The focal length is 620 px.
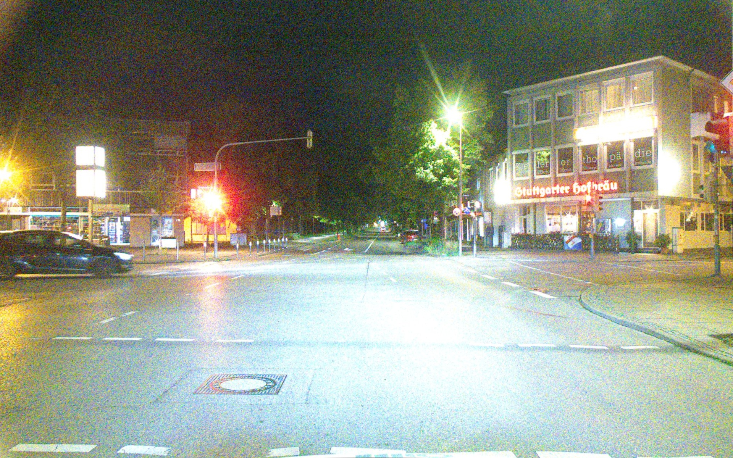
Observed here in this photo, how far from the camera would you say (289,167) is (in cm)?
6155

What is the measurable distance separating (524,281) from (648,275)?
482cm

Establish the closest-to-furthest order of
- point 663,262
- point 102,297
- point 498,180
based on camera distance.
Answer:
point 102,297, point 663,262, point 498,180

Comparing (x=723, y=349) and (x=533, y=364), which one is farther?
(x=723, y=349)

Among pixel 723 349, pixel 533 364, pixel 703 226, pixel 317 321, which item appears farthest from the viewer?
pixel 703 226

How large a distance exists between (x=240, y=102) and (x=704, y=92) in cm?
4083

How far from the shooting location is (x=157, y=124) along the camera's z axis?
51.8 m

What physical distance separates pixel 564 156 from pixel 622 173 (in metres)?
8.83

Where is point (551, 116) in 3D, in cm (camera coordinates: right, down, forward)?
(1119, -648, 3846)

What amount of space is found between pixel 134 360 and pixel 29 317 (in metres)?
4.73

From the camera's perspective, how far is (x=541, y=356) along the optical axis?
7.65 meters

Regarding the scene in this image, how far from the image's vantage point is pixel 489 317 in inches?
429

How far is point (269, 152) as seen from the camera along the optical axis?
58300mm

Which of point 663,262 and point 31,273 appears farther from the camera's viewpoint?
point 663,262

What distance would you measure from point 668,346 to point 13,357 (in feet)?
27.5

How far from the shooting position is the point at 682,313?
35.2ft

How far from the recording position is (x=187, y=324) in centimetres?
969

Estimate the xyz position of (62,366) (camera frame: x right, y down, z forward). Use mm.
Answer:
(-3405, 1477, 6777)

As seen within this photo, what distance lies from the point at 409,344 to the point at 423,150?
1295 inches

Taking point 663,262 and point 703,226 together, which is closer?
point 663,262

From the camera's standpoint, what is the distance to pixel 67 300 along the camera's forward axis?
535 inches

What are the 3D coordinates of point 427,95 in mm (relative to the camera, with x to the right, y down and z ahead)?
(3718, -8460, 42181)

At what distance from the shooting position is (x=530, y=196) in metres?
39.5
